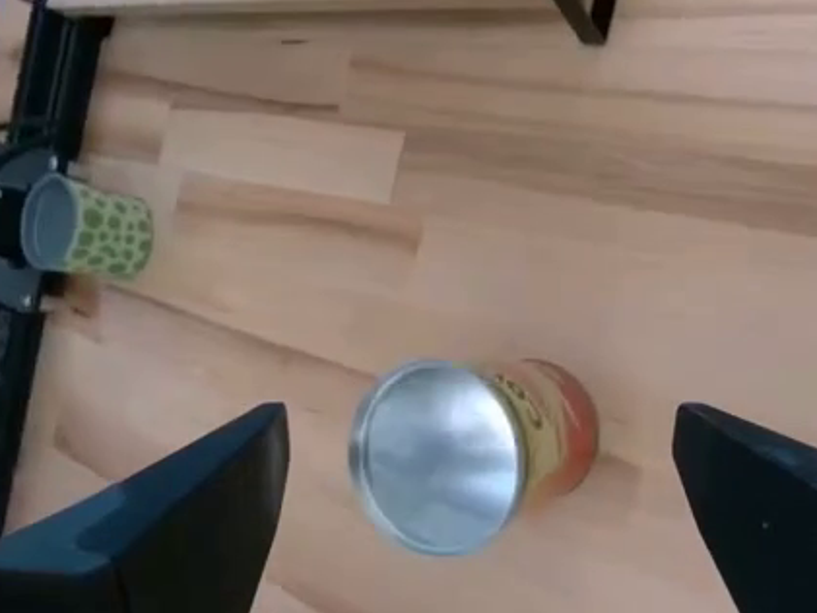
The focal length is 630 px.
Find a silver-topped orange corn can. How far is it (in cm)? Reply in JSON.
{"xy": [464, 449], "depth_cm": 21.4}
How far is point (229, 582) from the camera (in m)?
0.08
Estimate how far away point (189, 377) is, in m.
0.42
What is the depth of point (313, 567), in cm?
35.8
